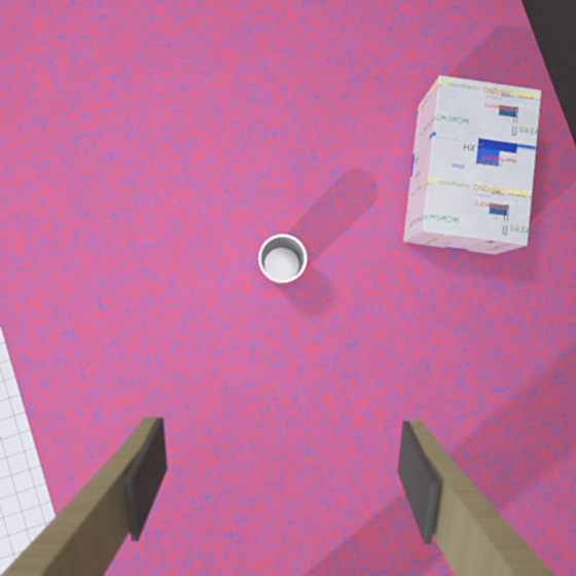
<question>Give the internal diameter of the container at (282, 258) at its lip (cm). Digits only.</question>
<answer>4</answer>
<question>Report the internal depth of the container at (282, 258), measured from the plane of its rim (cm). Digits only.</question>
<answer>6</answer>
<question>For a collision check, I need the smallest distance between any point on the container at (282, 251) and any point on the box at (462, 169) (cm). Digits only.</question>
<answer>12</answer>
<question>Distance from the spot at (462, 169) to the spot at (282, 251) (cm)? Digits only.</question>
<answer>21</answer>
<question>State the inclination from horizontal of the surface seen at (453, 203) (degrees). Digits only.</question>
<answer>0</answer>
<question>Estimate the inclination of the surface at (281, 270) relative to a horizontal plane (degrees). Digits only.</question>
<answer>0</answer>
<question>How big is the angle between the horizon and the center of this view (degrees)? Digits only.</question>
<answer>86</answer>
